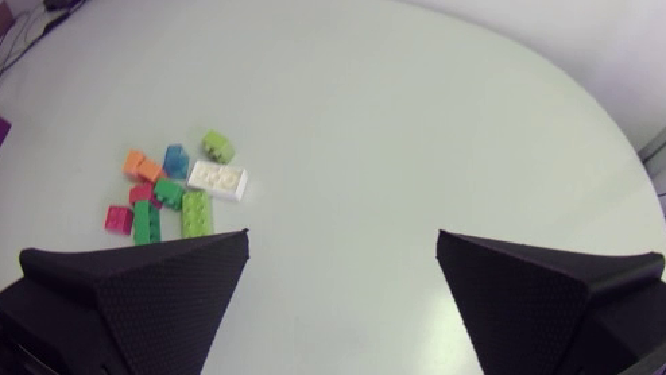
Prompt: How much distance separates the camera from the surface at (432, 84)?
Response: 43.5 centimetres

Prompt: Depth estimate for the surface at (277, 177), please.
Response: 35.6 centimetres

Prompt: Which is farther out, the surface at (441, 27) or the surface at (475, 127)?
Response: the surface at (441, 27)

Prompt: dist the surface at (441, 27) to the surface at (278, 169)?
Response: 42.4 centimetres

Prompt: Which is at a greater distance from the camera, the surface at (247, 283) or the surface at (278, 169)?
Response: the surface at (278, 169)

Prompt: Tell me the distance from the viewpoint to the surface at (256, 216).
Response: 33.3 centimetres

